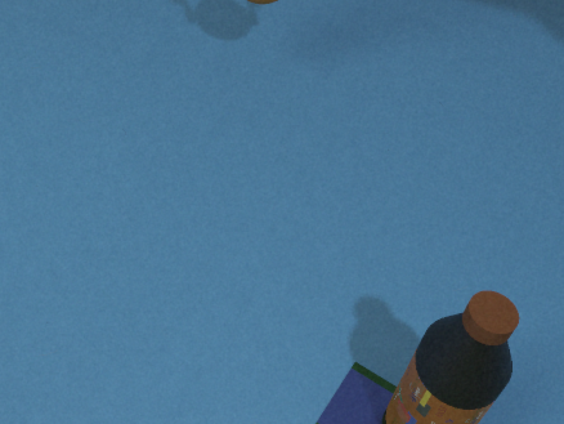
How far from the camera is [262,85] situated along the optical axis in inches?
31.27

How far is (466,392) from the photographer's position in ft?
1.44

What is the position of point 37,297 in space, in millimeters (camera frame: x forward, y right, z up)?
(583, -202, -70)

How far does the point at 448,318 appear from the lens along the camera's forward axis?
0.45 metres

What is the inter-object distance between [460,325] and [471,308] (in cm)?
2.0

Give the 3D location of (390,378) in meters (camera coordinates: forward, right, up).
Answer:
(0.574, 0.088, -0.134)

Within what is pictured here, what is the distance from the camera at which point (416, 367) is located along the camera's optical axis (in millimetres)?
466

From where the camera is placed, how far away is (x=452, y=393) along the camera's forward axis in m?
0.44

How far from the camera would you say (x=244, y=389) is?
55.2 centimetres

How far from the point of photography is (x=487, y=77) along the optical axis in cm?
85.3

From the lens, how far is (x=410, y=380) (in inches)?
18.82

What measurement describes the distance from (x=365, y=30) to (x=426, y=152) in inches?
8.66
